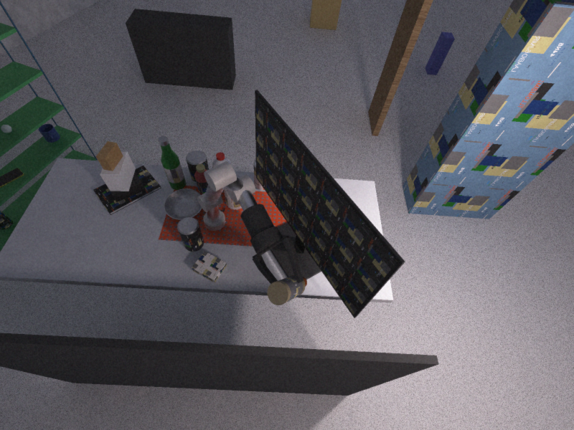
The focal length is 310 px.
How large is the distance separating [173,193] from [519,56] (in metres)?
1.449

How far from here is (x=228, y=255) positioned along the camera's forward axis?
1068 millimetres

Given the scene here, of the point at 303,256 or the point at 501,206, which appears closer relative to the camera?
the point at 303,256

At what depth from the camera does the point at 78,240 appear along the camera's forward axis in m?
1.060

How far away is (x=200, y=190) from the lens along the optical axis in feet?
3.857

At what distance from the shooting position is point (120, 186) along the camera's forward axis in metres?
1.095

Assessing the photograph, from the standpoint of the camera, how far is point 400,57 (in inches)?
81.95

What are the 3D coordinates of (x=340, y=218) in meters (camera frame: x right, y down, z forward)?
(0.125, 0.009, 0.733)

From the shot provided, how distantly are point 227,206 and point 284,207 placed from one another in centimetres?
25.5

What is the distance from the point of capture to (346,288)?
86.3 centimetres

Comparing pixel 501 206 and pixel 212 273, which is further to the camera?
pixel 501 206

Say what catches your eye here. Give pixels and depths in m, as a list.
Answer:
- bottle [285,290]: 0.725 m
- box [110,155]: 1.021 m
- can [191,233]: 0.970 m

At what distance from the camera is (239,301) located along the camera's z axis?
1.746 metres

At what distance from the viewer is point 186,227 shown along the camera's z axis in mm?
977

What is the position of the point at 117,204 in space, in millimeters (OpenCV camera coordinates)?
(-615, -38, 1137)

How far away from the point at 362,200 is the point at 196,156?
65.8cm

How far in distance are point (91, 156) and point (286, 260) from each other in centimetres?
190.4

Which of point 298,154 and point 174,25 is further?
point 174,25
